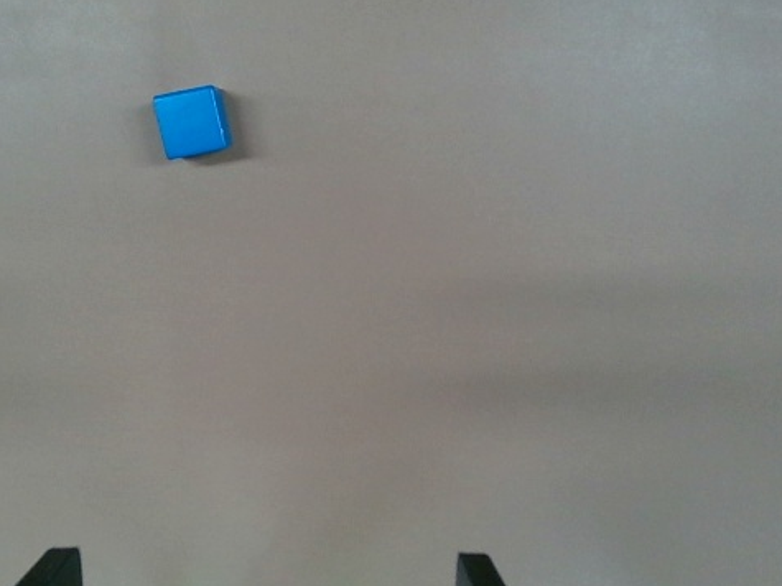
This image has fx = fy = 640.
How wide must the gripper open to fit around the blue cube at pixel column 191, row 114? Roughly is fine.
5 centimeters
